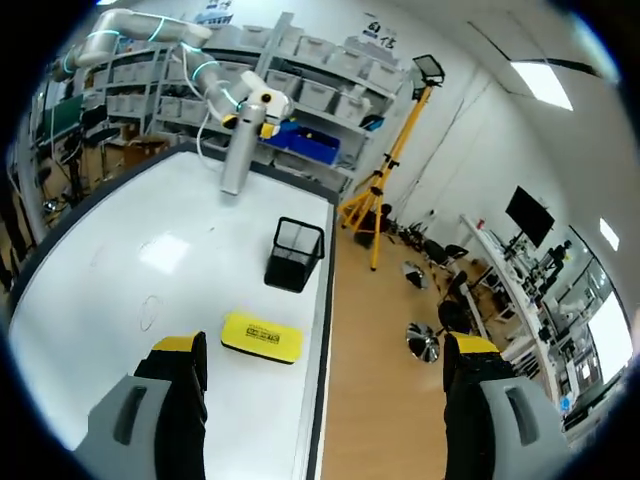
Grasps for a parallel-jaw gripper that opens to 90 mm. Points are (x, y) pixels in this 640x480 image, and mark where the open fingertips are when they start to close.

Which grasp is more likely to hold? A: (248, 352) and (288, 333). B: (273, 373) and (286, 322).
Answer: B

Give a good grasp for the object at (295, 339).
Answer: [[259, 366], [274, 321]]

